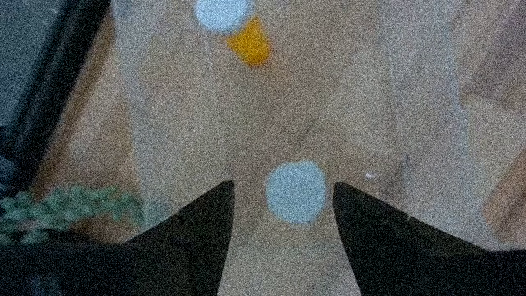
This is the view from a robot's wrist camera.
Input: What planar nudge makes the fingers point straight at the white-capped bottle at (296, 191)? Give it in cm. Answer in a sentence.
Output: To face the white-capped bottle at (296, 191) head-on, the hand should translate 0.3 cm to the right and 0.1 cm up.
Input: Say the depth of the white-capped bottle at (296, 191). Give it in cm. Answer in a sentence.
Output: The white-capped bottle at (296, 191) is at a depth of 11.2 cm.
